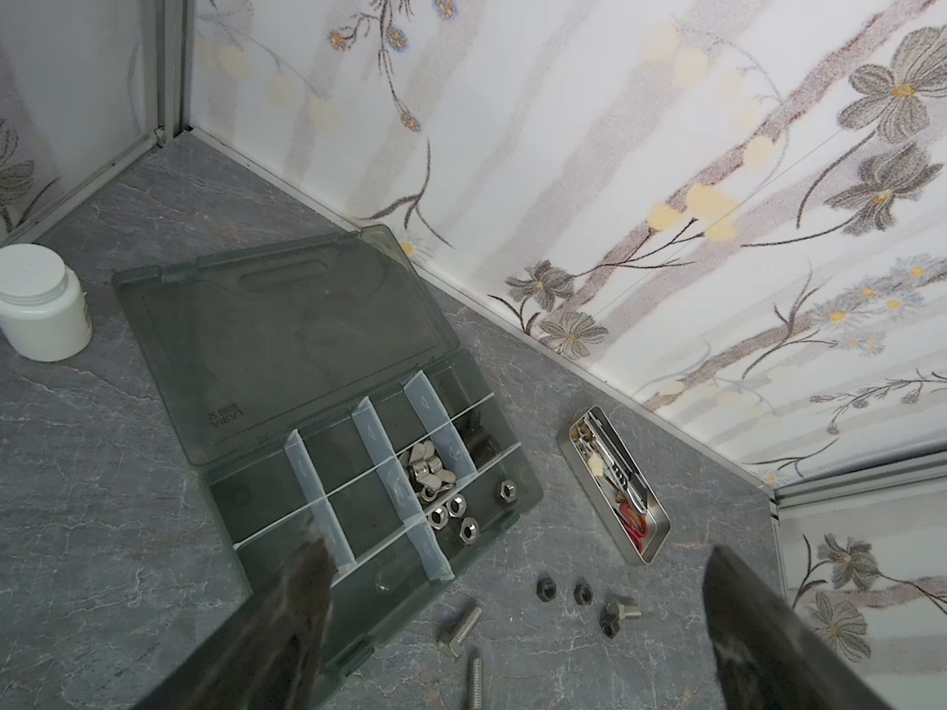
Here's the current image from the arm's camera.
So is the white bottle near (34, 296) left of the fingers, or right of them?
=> Left
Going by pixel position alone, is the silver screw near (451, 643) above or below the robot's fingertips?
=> Below
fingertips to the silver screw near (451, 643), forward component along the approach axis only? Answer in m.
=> Roughly 0.194 meters
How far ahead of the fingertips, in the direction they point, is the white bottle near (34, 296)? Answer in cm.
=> Roughly 22.9 centimeters
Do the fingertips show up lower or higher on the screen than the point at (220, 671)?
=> Higher
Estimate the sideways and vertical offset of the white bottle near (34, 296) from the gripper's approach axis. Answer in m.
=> Left: 0.336 meters, down: 0.048 meters
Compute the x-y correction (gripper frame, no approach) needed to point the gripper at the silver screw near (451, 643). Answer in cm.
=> Left: 6.1 centimeters, down: 38.3 centimeters
